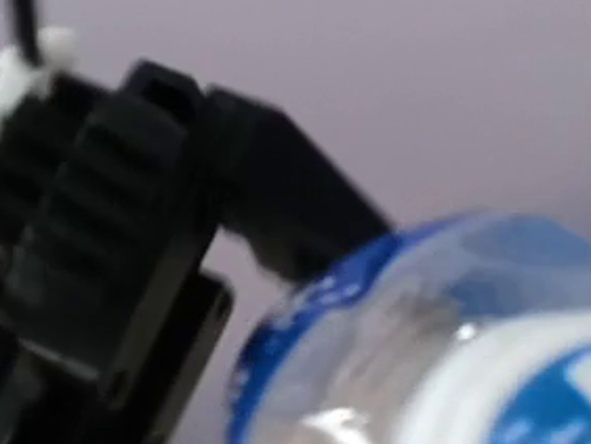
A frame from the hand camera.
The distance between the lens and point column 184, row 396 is 25.7 cm.
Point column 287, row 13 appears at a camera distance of 61.4 cm.
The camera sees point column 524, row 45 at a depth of 66.5 cm.
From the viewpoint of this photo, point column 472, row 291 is 11.9 cm away.
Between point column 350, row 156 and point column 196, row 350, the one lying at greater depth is point column 350, row 156.
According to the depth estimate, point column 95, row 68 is 59.9 cm from the camera.
